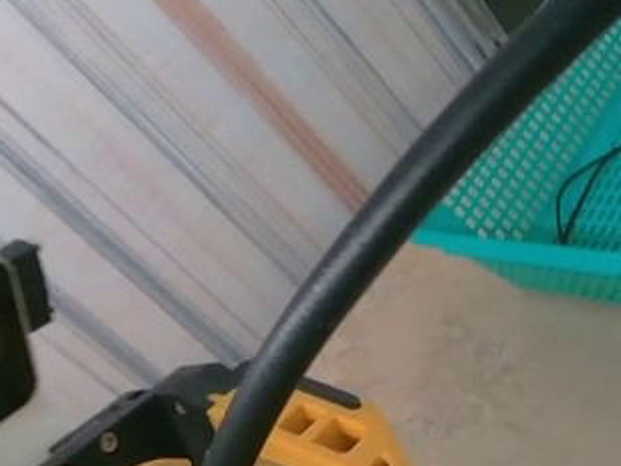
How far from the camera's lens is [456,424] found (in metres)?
0.615

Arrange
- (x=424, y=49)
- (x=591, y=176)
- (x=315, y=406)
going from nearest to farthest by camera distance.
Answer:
(x=315, y=406) < (x=591, y=176) < (x=424, y=49)

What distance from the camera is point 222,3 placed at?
79.5 cm

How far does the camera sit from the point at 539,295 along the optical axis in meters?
0.652

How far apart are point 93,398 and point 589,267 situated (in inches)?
19.01

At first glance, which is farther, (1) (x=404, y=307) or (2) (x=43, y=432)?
(1) (x=404, y=307)

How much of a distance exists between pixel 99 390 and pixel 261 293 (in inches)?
7.84

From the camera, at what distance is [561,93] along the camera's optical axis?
71.1cm

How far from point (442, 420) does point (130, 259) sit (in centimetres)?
33.2

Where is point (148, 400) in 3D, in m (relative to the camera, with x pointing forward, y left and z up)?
(0.208, 0.043, -0.044)

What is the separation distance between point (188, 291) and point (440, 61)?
408 millimetres

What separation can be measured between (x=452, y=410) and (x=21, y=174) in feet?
1.385

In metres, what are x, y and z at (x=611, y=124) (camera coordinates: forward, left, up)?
(0.720, -0.256, 0.094)

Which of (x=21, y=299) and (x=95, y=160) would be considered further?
(x=95, y=160)

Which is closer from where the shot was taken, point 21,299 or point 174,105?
point 21,299

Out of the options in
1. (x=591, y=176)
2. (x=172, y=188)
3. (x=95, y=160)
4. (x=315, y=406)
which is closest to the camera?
(x=315, y=406)

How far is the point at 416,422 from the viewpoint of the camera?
641 mm

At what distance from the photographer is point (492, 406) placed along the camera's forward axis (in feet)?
1.988

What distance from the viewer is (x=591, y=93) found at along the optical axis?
0.726m

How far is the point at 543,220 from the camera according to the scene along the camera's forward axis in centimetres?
68.9

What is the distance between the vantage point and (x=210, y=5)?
787 millimetres

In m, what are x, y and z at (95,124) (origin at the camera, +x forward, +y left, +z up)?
(0.735, 0.205, 0.104)

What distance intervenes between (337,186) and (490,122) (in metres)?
0.846
